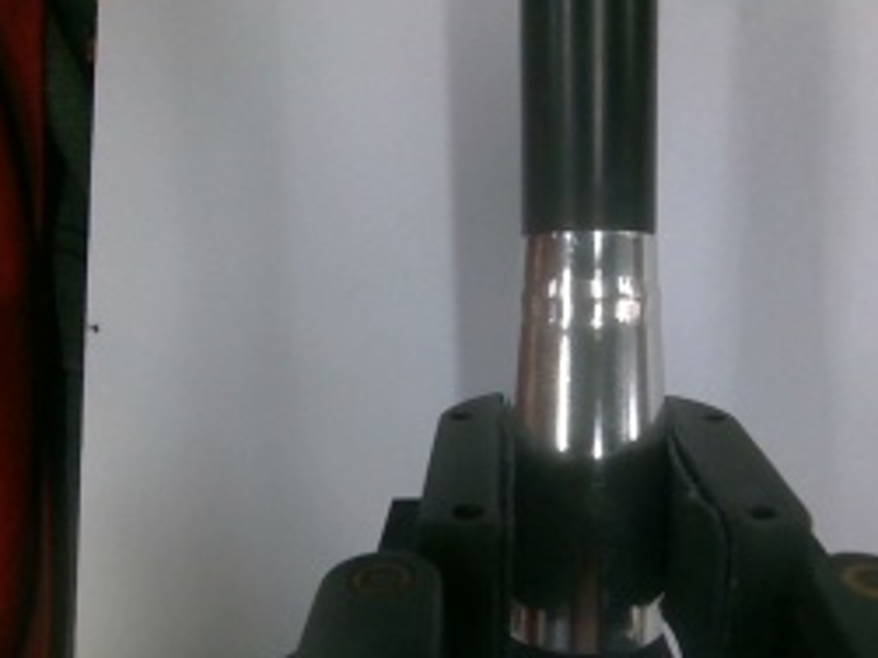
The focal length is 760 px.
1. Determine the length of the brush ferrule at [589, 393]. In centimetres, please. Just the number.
4.4
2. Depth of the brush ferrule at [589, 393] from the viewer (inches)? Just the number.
3.0
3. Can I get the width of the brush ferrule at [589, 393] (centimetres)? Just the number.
1.4
